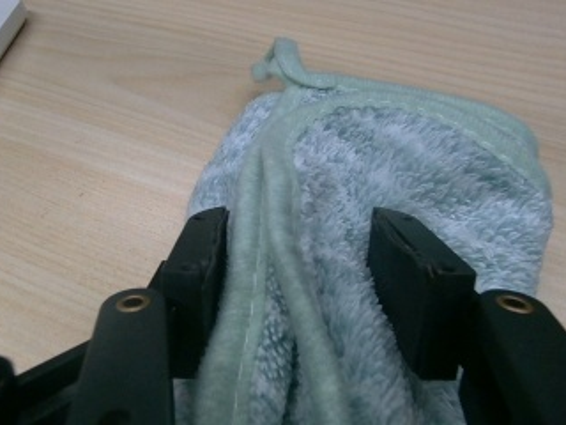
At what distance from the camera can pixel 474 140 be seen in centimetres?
10.9

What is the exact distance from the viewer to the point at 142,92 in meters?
0.182

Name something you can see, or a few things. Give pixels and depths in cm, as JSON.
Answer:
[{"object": "cloth", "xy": [411, 169], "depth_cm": 11.3}]

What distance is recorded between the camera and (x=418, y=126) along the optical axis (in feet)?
0.383

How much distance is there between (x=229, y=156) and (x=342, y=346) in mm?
66

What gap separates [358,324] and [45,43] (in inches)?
8.82

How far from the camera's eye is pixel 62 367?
0.197 ft

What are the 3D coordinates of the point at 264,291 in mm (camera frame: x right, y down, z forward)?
(-4, 17, 81)

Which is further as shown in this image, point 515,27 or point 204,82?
point 515,27

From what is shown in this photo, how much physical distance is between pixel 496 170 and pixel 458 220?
1.6cm

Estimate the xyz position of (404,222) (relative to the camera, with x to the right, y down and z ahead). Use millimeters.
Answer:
(28, 2, 90)

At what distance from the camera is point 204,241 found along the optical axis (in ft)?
0.262

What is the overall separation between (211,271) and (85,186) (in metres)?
0.099

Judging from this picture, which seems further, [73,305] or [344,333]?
[73,305]

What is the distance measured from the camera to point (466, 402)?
2.70 inches

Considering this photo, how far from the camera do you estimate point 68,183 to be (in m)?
0.148

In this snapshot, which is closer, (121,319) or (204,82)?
(121,319)

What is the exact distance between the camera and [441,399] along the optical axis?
0.261 feet
